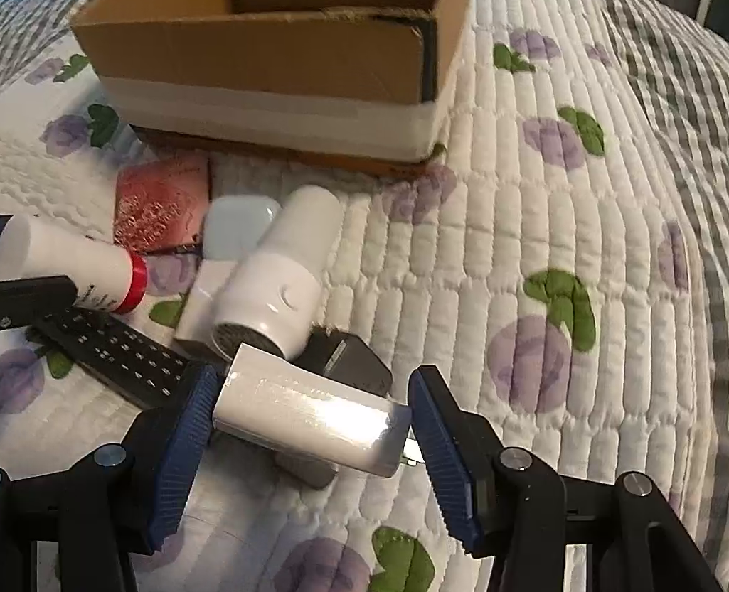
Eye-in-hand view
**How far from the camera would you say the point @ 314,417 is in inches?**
4.4 in

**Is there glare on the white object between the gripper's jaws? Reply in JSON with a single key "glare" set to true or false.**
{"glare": true}

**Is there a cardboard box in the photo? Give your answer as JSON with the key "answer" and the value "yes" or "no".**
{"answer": "yes"}

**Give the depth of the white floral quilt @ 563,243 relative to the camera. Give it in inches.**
8.4 in

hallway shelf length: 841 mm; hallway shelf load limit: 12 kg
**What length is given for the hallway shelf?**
841 mm

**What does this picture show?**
A gripper with blue-padded jaws is around a glossy white object above a floral quilt, with a cardboard box, a black remote and other small items lying nearby.

